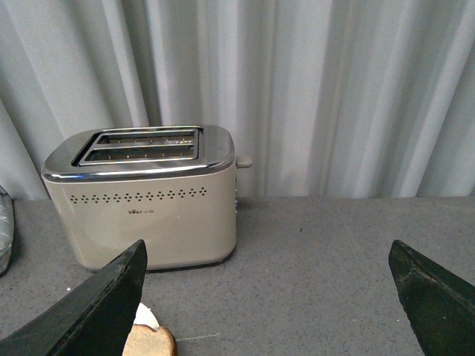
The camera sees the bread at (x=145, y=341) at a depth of 33 cm.
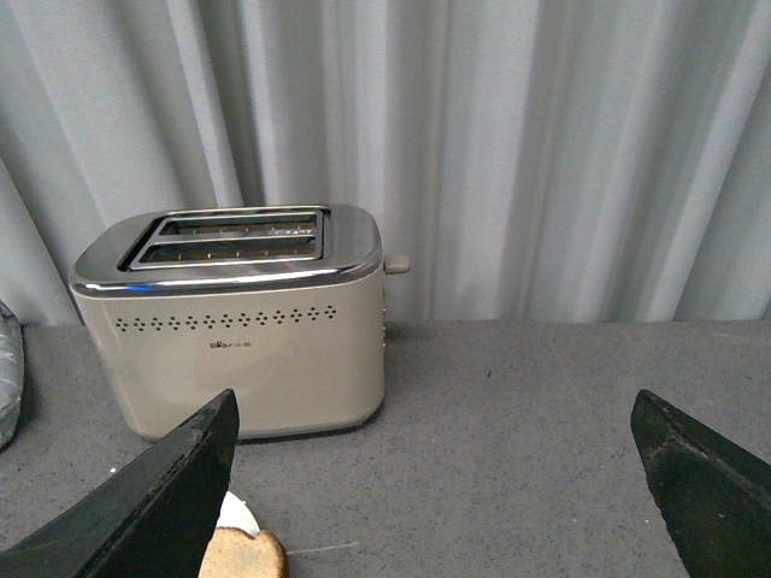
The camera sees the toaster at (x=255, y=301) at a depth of 36 cm.
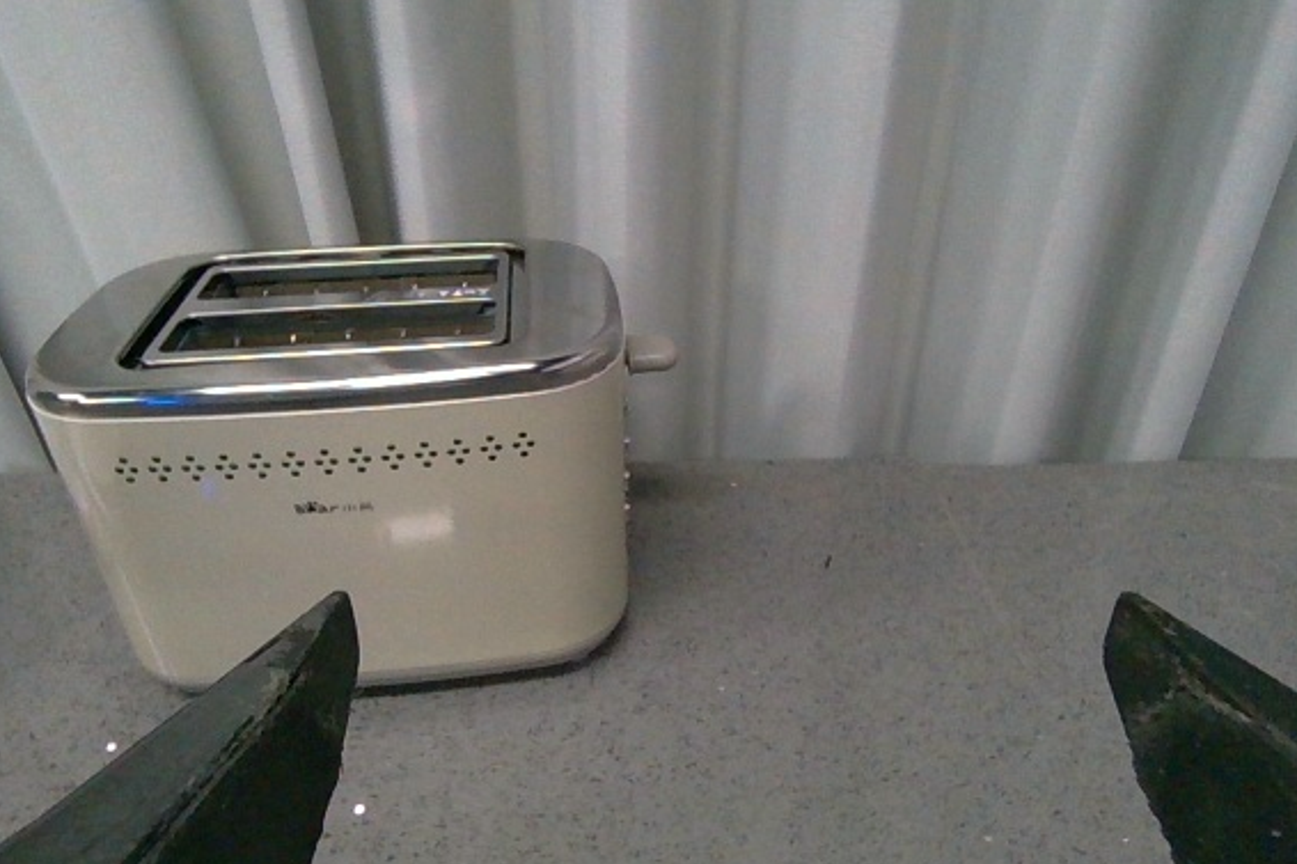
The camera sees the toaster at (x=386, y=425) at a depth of 36 cm.
